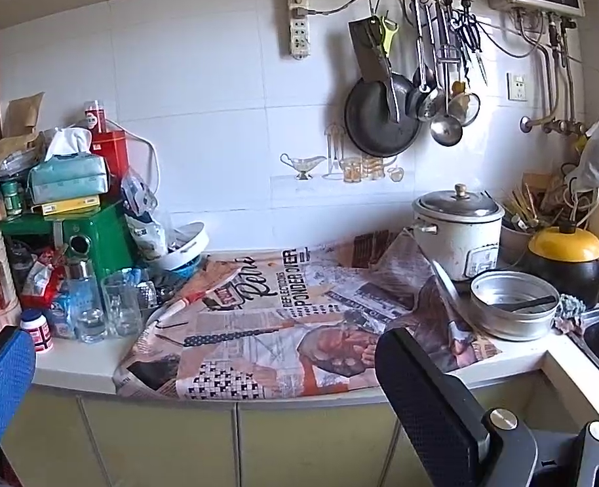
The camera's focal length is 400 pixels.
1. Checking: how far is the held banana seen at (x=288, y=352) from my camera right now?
I'd need a view that shows the held banana, and this one doesn't.
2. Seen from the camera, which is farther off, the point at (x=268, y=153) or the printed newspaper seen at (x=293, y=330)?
The point at (x=268, y=153)
